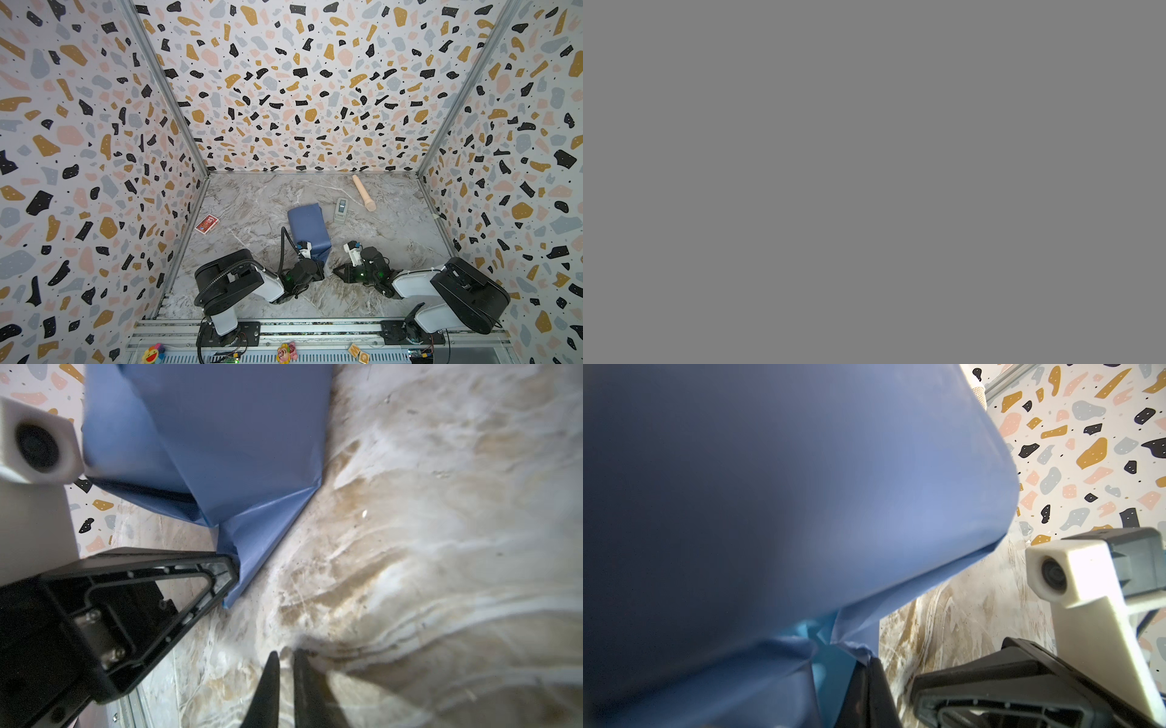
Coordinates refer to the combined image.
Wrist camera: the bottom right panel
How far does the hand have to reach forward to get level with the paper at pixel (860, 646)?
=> about 1.1cm
